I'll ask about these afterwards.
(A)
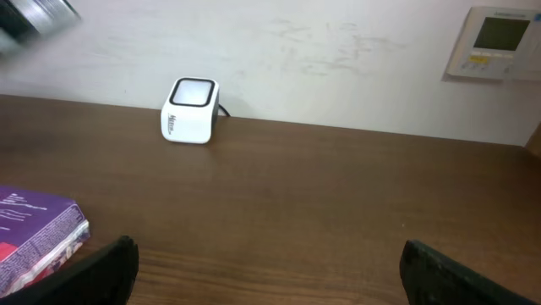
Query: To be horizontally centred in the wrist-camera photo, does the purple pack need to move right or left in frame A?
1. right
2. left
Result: 1
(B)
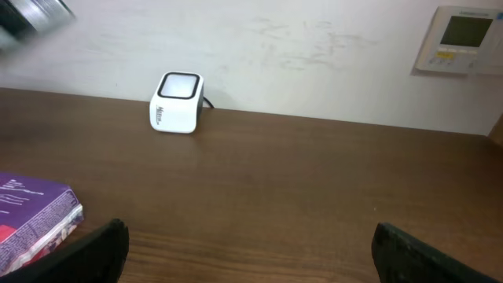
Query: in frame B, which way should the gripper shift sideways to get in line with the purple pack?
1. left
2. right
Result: 1
